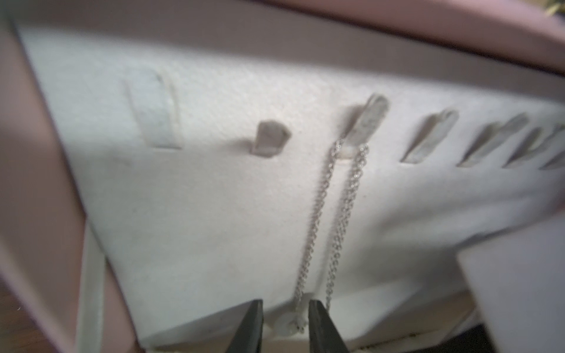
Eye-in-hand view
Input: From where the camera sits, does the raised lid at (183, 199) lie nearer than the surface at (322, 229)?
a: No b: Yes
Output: b
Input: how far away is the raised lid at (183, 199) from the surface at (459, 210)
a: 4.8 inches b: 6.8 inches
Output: a
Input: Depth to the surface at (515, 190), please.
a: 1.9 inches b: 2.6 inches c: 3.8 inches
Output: c
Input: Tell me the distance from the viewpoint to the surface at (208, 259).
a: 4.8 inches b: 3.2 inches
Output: b
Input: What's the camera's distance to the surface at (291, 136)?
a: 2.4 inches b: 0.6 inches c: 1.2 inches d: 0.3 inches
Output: a
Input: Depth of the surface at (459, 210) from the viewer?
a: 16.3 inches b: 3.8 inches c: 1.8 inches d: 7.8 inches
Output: b
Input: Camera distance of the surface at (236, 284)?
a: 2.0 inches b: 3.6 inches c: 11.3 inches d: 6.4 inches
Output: b
